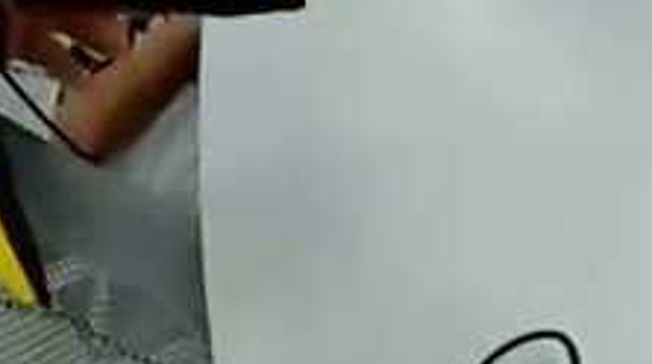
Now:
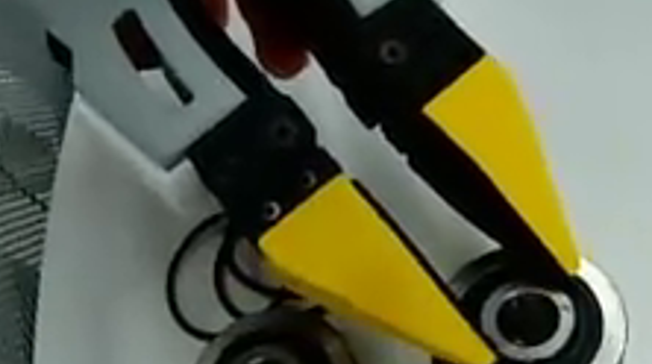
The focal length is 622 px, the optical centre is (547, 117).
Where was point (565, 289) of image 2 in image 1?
out of view
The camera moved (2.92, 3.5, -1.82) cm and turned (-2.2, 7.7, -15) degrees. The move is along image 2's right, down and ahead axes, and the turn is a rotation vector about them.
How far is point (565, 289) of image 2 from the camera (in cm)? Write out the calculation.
Same point in image 1: out of view, so can't triangulate
Estimated depth ≈ 12.8 cm
